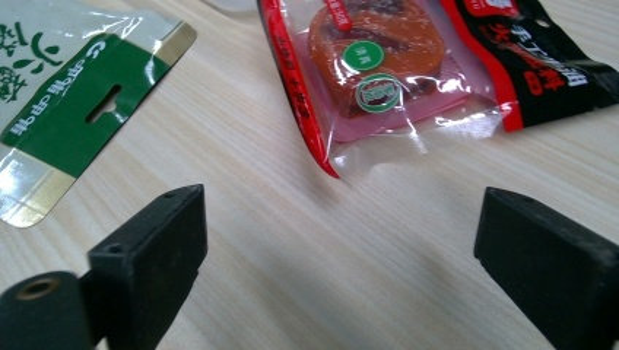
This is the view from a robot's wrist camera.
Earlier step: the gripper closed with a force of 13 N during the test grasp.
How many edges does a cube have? Twelve
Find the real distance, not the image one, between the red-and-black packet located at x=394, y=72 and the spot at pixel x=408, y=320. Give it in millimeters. Around 99 mm
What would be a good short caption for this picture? Gripper facing packaged goods on a table
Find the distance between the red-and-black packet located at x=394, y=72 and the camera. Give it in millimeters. Around 137 mm
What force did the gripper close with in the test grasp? 13 N
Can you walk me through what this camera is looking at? The camera looks down at a pale surface with a wood-grain pattern, with two dark gripper jaws reaching in from the lower corners. At the top is a shiny red-and-black packet with a clear window showing something reddish-brown inside. A green and white package with a slot in it lies at the upper left.
